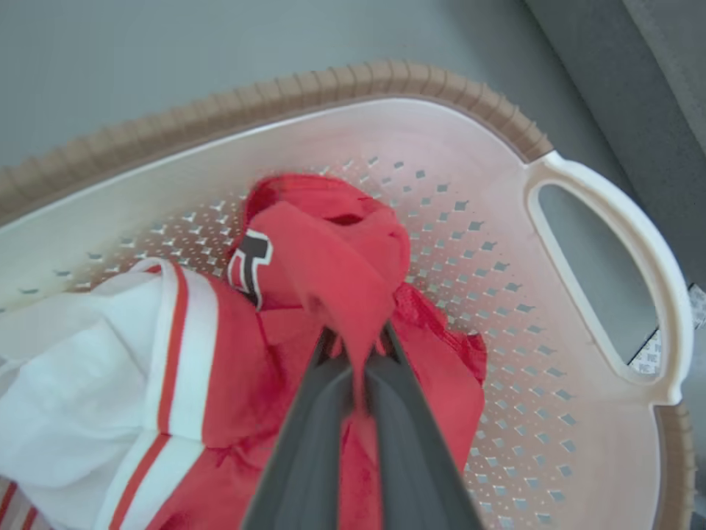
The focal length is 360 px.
In the comparison between point (190, 154) and point (412, 25), the closer to the camera is point (190, 154).
The range from the camera to point (626, 140) is 288 millimeters.
Ranking point (702, 184) and point (388, 123) by depth, the farther comes out as point (702, 184).
